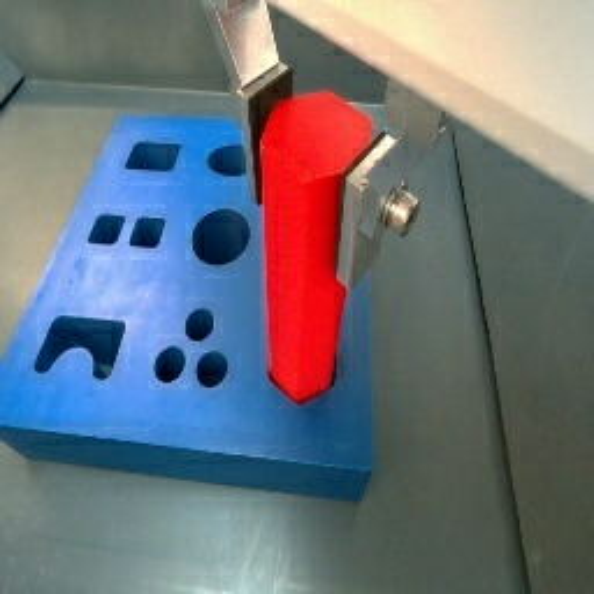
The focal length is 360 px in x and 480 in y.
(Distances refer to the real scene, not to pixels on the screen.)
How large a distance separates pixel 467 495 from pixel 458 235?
17.2cm

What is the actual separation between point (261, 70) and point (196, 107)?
338 millimetres

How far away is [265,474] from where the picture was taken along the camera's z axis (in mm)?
205

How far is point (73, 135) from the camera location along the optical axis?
0.41m

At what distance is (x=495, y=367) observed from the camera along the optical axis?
0.25 metres

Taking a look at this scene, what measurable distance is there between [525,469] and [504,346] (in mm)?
65

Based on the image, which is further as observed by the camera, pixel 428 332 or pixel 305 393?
pixel 428 332

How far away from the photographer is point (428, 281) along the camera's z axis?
30.1 cm

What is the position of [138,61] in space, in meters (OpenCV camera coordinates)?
(-0.188, -0.218, 0.443)

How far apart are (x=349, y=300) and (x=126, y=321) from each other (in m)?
0.14

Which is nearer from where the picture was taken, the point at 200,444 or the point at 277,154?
the point at 277,154

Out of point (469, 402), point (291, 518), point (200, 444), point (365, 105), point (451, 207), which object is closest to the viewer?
point (200, 444)

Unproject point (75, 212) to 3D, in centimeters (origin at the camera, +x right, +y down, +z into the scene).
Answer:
(-16.7, -4.9, 27.9)

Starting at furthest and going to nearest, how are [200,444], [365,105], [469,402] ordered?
1. [365,105]
2. [469,402]
3. [200,444]

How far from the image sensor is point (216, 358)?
223 mm

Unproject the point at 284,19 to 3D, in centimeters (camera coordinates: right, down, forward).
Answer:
(-0.7, -23.2, 40.1)

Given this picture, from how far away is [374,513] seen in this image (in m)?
0.22

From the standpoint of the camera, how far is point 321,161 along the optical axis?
0.12 meters

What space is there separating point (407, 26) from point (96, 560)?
25.4 centimetres

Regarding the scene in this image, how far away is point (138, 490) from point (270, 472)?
0.09 meters

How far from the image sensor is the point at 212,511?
0.736ft

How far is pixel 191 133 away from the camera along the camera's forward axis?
32.0 centimetres
